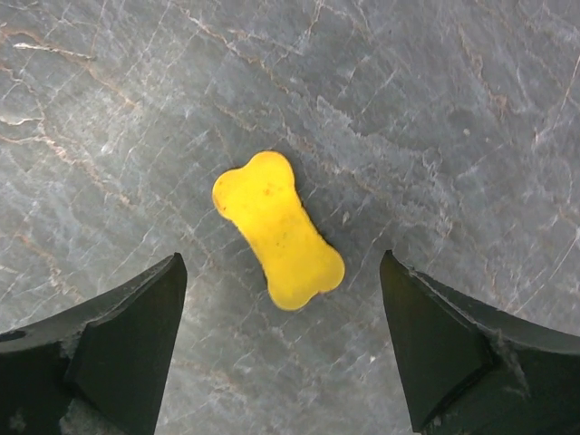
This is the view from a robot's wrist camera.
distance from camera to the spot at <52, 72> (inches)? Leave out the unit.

6.9

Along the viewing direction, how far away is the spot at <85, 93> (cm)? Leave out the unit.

17.9

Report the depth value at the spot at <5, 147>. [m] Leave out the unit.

0.180

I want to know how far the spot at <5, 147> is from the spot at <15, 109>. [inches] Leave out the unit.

0.7

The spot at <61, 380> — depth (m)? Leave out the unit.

0.067

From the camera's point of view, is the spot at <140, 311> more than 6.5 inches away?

nope

